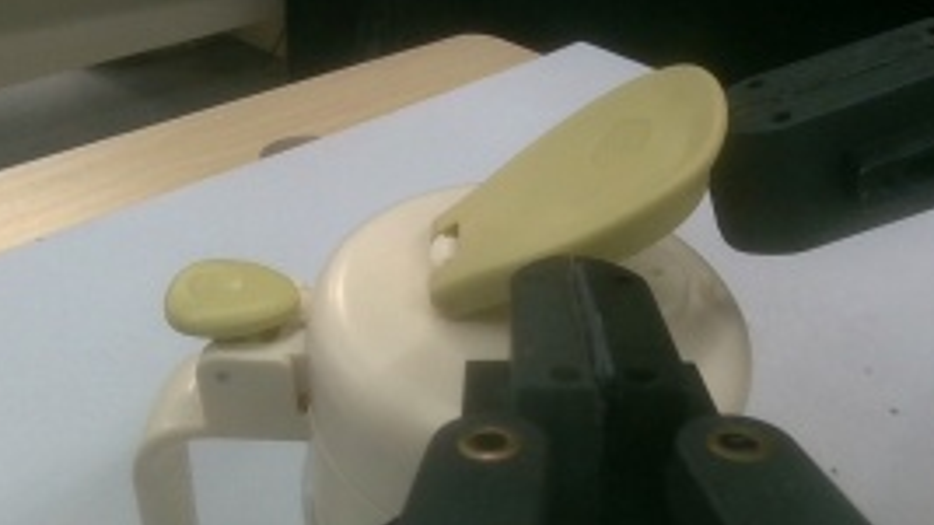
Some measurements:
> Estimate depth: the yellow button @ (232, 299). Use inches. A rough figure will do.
about 5 inches
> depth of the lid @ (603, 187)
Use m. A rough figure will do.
about 0.10 meters
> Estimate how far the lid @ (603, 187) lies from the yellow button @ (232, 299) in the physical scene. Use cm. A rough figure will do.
about 7 centimeters
